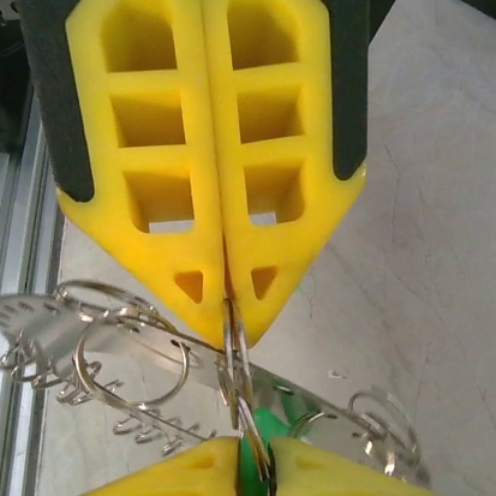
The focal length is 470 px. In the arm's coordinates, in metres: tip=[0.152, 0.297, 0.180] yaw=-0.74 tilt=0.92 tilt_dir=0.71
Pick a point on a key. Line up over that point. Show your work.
Key: at (252, 479)
Spot straight below the gripper: (254, 462)
Gap right in the image ≈ -0.002 m
Gap up in the image ≈ -0.004 m
Image right, in the arm's axes = (cos(yaw), sin(yaw)) = (cos(-0.74), sin(-0.74)) = (0.738, -0.674)
Image up, in the arm's axes = (-sin(yaw), cos(yaw)) = (0.674, 0.738)
Move = gap right × image right + gap up × image up = -0.002 × (0.738, -0.674) + (-0.004) × (0.674, 0.738) = (-0.004, -0.002) m
New position = tip + move = (0.152, 0.297) + (-0.004, -0.002) = (0.148, 0.295) m
Length of the move = √((-0.004)² + (-0.002)²) = 0.004 m
Already lined up (within 0.02 m)? 0.004 < 0.02, so yes
